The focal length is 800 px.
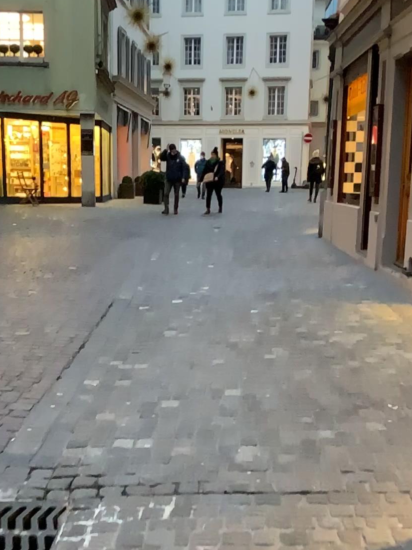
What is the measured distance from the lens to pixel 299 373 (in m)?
4.70

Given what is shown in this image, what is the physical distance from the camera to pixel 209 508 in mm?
2904

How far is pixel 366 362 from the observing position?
16.2 ft

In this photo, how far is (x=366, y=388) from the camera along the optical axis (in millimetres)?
4402

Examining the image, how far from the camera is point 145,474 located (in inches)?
128

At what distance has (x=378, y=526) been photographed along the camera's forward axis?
273 cm

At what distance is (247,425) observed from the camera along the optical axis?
3.83 metres
